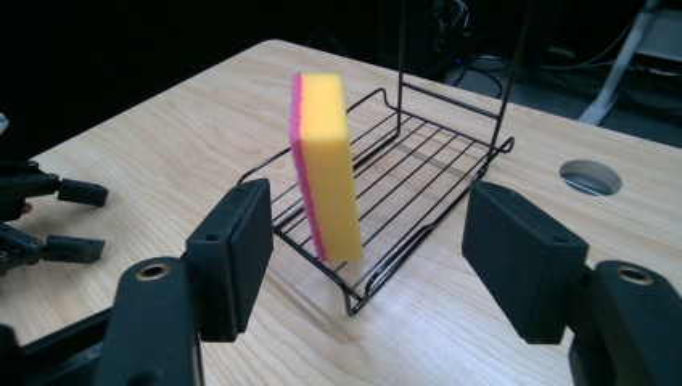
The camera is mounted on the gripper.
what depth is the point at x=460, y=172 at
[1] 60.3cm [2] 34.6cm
2
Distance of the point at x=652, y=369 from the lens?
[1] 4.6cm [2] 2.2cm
1
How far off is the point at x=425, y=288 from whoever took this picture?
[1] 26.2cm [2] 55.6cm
1
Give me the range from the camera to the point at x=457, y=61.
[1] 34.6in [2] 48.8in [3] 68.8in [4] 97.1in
3
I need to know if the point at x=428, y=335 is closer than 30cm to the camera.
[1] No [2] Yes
2
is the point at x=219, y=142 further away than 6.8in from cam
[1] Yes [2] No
1
